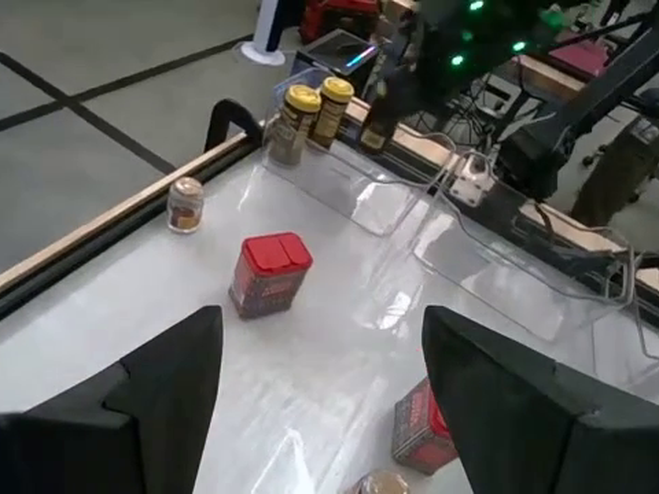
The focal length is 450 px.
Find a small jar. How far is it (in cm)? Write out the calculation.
Pixel: (184, 192)
Edges: (186, 177), (186, 232)
Apparent size = 232 − 177 = 55 px
True size ≈ 6.6 cm
Distance from the camera = focal length × true size ÷ apparent size = 450 × 6.6 ÷ 55 = 54.0 cm
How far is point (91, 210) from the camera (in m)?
1.663
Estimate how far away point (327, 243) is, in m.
0.591
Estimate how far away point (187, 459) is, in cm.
7.9
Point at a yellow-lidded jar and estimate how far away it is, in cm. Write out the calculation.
Pixel: (337, 89)
Edges: (315, 141), (342, 80)
Apparent size = √((342 − 315)² + (141 − 80)²) = 67 px
True size ≈ 10.2 cm
Distance from the camera = focal length × true size ÷ apparent size = 450 × 10.2 ÷ 67 = 68.5 cm
